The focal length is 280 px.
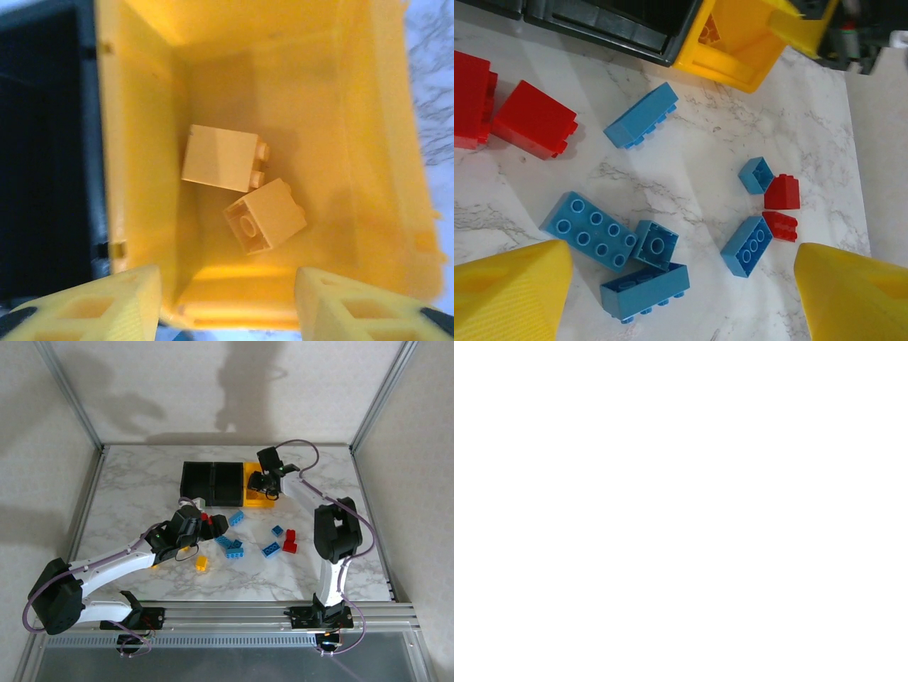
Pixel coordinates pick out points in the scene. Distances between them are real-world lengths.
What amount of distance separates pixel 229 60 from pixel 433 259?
157 millimetres

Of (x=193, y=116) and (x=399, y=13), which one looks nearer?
(x=399, y=13)

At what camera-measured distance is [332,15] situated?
15.6cm

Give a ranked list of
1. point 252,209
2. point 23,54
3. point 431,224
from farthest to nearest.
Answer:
point 23,54 → point 252,209 → point 431,224

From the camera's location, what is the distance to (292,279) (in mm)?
158

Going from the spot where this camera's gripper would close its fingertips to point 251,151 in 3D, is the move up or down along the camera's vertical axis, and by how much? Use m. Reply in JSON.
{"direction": "up", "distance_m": 0.047}

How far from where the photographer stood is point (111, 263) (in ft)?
0.39

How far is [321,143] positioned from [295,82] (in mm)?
42

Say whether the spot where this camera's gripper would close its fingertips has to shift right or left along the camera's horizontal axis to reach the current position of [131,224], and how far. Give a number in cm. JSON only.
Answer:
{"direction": "left", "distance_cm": 4.2}

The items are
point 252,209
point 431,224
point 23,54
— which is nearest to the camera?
point 431,224

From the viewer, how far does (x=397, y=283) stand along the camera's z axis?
0.10 m

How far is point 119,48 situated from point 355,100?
4.48 inches

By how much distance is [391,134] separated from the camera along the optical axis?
0.09m

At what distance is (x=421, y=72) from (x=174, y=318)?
0.19 metres

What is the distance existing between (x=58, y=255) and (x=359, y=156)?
0.23 metres

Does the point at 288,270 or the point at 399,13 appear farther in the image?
the point at 288,270

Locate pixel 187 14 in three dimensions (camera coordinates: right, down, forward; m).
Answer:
(-0.022, -0.087, 0.152)

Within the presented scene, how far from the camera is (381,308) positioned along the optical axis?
0.07 m

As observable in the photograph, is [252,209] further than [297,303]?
Yes

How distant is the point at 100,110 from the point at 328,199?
13.2 centimetres

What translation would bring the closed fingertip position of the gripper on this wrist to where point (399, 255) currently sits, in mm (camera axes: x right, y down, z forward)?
(61, -6, 6)

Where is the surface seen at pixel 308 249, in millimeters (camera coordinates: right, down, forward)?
(49, 47, 169)

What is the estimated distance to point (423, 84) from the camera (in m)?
0.16

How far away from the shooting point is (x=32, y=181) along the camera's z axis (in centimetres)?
20.5

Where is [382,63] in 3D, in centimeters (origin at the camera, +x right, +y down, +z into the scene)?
(5.4, -3.8, 9.6)

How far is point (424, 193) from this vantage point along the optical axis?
0.09m

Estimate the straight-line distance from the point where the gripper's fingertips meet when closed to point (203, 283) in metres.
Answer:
0.08
